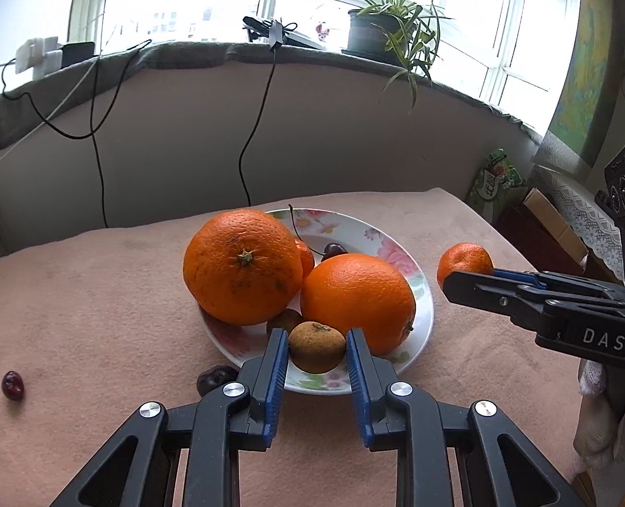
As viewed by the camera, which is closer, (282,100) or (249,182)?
(282,100)

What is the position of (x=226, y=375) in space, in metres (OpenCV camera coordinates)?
(-0.051, 0.071, 0.147)

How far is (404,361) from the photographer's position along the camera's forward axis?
0.159 meters

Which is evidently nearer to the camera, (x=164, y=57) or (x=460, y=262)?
(x=460, y=262)

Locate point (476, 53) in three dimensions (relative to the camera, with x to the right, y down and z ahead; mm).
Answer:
(1042, -1313, 1233)

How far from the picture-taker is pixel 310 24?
864 mm

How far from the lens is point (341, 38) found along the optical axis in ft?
3.003

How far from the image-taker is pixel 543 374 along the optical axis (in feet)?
0.597

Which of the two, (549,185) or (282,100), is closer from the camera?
(282,100)

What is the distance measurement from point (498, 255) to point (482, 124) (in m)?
0.487

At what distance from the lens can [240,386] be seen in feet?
0.258

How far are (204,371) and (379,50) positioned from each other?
0.577 metres

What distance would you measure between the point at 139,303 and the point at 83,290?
65 mm

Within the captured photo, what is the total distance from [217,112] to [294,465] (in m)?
0.412

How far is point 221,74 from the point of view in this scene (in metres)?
0.317

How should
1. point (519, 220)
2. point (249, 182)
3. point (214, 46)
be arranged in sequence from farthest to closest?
1. point (519, 220)
2. point (249, 182)
3. point (214, 46)

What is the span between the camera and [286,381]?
0.461 ft

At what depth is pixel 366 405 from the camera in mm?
73

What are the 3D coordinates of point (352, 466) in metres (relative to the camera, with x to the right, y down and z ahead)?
(0.023, 0.123, 0.127)

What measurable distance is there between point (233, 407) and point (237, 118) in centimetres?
39.4

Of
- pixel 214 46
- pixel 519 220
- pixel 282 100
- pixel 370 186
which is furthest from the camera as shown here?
pixel 519 220

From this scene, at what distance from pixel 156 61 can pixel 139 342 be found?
1.117ft

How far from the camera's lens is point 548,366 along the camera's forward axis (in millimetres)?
191
